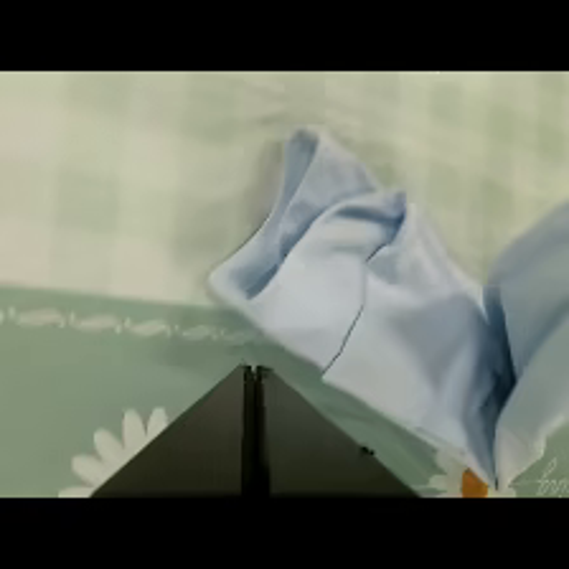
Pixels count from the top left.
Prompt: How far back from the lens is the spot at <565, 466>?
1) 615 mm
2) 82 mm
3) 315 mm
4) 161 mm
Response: 1

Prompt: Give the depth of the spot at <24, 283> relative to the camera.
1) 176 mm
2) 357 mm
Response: 2

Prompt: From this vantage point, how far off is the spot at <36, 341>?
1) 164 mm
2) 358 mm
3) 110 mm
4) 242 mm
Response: 2

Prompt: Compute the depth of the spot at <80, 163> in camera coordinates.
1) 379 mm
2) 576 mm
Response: 1

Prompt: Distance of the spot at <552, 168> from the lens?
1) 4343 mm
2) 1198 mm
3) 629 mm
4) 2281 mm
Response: 3

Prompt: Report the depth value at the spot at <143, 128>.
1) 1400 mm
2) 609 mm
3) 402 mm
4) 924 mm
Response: 3

